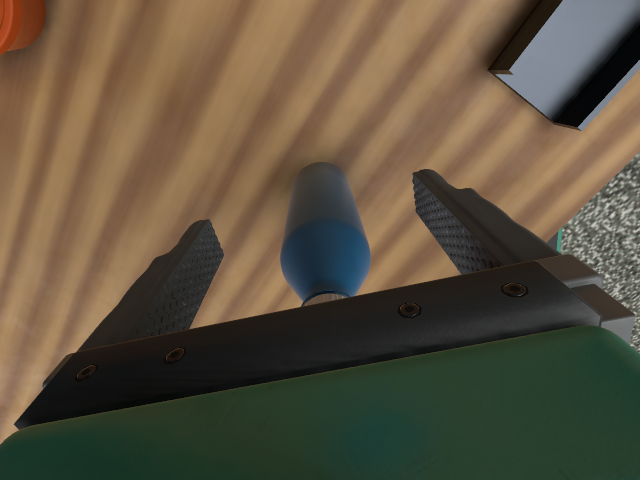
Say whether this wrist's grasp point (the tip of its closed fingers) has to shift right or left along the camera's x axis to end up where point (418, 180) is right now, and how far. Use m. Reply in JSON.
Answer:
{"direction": "right", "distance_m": 0.052}

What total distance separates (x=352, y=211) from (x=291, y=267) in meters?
0.07

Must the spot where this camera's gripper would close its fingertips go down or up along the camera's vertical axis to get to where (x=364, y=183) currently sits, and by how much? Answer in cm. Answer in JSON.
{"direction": "up", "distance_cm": 4.6}

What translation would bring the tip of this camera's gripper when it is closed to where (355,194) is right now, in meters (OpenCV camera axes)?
(0.041, -0.035, 0.170)

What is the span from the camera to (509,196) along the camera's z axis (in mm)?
360

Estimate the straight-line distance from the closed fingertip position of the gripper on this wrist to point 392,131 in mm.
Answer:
185

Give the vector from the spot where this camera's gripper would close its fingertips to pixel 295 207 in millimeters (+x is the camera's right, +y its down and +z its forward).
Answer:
(-14, -11, 62)

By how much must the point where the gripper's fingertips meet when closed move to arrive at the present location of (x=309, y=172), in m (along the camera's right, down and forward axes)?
(-0.006, -0.049, 0.123)

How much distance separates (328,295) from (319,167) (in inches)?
7.10

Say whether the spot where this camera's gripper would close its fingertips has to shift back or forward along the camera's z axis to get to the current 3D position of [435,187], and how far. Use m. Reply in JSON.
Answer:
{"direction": "back", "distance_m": 0.035}

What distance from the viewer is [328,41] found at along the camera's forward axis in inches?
11.50

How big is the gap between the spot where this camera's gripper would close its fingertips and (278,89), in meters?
0.18

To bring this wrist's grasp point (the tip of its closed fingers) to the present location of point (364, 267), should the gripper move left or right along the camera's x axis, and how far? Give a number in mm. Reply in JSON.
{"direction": "right", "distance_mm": 31}

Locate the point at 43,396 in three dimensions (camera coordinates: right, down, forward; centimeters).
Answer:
(-5.8, 3.3, 7.0)

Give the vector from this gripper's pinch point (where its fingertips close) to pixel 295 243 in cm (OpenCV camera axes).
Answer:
(-1.1, 1.5, 1.7)

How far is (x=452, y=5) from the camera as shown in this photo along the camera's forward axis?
282 mm

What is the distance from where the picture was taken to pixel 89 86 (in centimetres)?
30.5

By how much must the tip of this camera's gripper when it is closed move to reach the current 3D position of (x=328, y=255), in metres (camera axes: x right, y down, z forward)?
(0.008, 0.022, 0.003)

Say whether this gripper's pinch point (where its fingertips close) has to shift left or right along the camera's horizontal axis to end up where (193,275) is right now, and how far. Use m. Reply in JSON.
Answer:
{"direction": "left", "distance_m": 0.054}

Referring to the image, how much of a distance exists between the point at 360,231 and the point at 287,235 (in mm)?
47
